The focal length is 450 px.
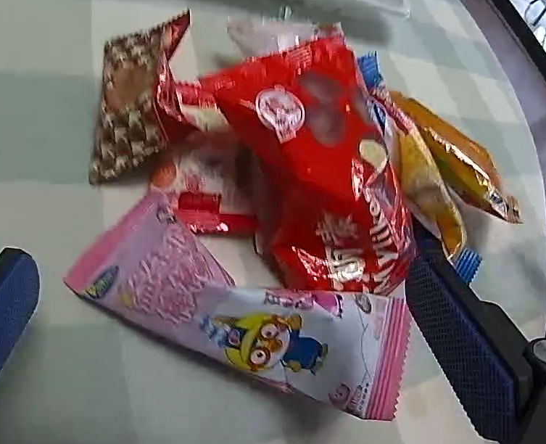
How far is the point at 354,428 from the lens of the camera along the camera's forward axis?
0.586ft

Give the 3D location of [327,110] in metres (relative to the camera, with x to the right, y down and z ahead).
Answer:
(0.021, -0.042, 0.169)

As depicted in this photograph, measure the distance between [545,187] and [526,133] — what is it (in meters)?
1.450

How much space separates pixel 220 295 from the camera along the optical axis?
0.489 feet

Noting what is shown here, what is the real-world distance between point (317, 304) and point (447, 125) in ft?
0.556

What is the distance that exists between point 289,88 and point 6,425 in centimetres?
15.9

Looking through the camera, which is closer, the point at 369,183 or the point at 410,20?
the point at 369,183

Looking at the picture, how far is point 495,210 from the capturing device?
243mm

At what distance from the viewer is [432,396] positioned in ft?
0.673

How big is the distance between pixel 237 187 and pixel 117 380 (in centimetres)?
9.3

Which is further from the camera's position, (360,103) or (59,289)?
(360,103)

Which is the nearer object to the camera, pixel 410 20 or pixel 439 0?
pixel 410 20

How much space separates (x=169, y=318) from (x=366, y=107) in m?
0.112

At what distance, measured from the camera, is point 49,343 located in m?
0.137

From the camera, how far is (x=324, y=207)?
162mm

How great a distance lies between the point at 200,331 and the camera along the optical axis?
148mm

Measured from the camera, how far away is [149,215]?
16.1cm

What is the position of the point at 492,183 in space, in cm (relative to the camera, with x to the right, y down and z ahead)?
(13.2, -1.7, 24.5)

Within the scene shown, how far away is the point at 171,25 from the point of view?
7.10 inches

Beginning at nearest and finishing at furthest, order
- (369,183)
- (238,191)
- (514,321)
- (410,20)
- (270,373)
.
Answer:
(270,373)
(369,183)
(238,191)
(514,321)
(410,20)

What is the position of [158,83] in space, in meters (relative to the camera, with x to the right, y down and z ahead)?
(-0.045, -0.053, 0.165)

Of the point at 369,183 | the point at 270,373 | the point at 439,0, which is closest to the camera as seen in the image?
the point at 270,373

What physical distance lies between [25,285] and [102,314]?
4.8 cm
